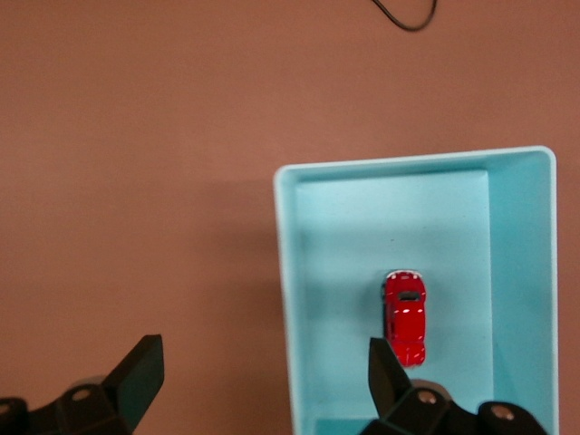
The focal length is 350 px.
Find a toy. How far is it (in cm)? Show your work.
Location: (403, 285)
Opposite edges: (383, 318), (425, 318)
Span in the image = 425 - 383 = 42 px
Real span ≈ 4.5 cm
Distance from the camera = focal length × real span / span in the image = 350 × 4.5 / 42 = 37.5 cm
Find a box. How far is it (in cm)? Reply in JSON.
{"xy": [466, 219], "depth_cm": 39.7}
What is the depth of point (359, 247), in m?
0.41
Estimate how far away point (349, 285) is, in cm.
41.4
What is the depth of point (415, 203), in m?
0.40
